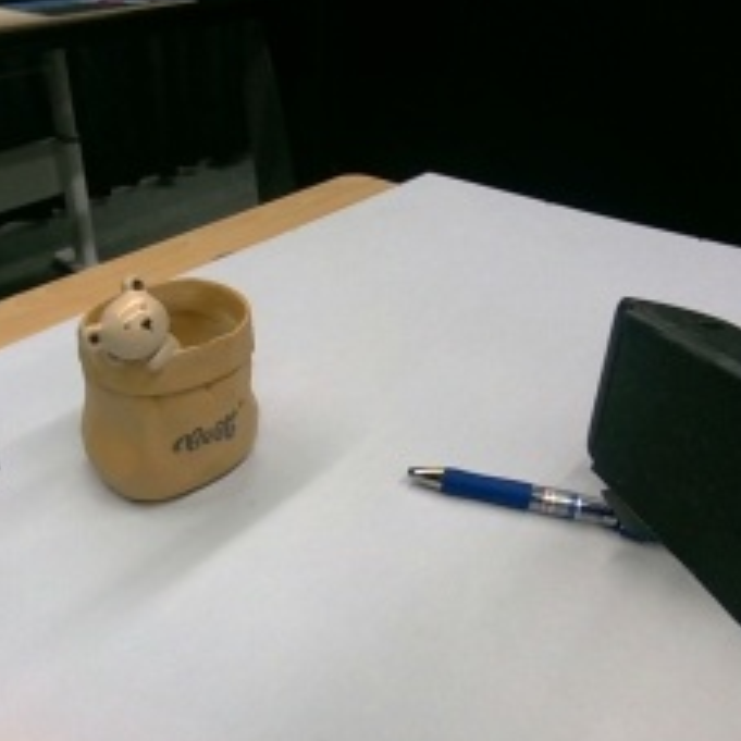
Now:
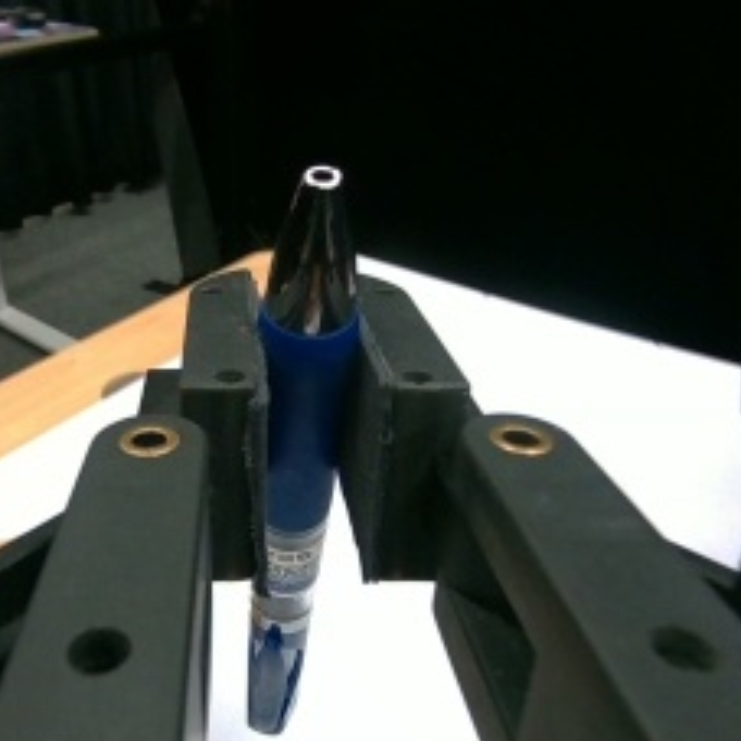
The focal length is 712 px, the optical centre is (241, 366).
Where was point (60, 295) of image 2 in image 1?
hidden
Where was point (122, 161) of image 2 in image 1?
[207, 136]
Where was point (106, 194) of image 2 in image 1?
[190, 168]
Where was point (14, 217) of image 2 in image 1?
[103, 186]
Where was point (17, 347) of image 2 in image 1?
hidden
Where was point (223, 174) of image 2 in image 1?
[307, 137]
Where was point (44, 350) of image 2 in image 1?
hidden
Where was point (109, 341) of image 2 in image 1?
[212, 233]
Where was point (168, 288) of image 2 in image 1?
hidden
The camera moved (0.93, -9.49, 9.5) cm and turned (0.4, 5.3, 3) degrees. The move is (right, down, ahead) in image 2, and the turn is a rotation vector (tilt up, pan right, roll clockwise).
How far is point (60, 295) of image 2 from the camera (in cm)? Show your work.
Same point in image 1: hidden, so can't triangulate
Estimated depth ≈ 201.1 cm
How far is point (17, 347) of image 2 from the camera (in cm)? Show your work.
Same point in image 1: hidden, so can't triangulate
Estimated depth ≈ 177.3 cm
